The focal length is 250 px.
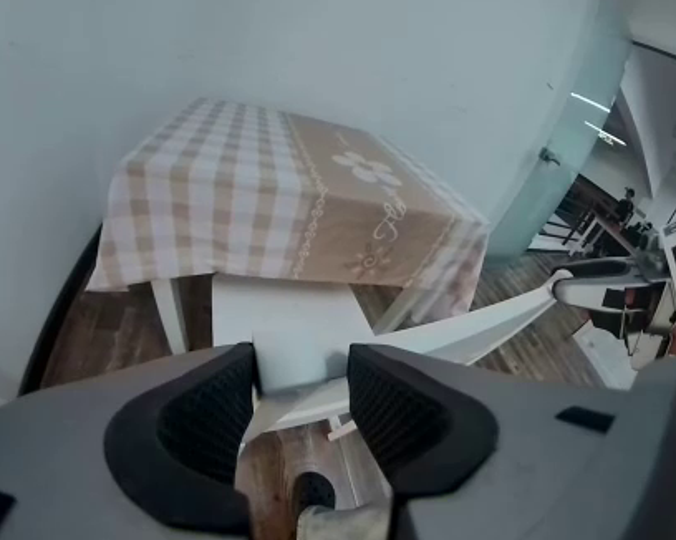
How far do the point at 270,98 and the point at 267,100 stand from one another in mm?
14

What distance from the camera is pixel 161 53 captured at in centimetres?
52.8

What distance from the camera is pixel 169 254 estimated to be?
406mm

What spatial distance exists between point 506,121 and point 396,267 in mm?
1333

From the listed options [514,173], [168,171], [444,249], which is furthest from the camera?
[514,173]

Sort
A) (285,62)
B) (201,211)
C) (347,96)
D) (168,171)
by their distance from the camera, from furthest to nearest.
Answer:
(347,96), (285,62), (201,211), (168,171)

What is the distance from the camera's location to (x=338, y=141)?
0.673 m

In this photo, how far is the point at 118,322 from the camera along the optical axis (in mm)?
765

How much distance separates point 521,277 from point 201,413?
2.764 m

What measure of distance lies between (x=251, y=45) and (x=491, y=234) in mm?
1870

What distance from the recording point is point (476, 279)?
659 millimetres

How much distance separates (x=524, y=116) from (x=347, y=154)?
4.695ft

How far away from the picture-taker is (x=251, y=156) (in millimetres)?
419

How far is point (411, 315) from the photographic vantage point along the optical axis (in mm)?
851

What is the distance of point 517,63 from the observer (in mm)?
934

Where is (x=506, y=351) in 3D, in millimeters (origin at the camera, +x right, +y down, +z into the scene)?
(1058, 544, 1464)

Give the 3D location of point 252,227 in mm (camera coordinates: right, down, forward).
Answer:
(-150, -72, 418)

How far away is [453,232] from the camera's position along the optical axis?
0.571m

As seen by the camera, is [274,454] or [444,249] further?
[274,454]

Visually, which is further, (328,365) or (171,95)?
(171,95)

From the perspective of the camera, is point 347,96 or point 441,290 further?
point 347,96

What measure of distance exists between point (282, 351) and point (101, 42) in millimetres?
1151

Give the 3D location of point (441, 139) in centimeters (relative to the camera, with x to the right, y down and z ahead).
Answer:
(55.4, -64.9, 114.8)
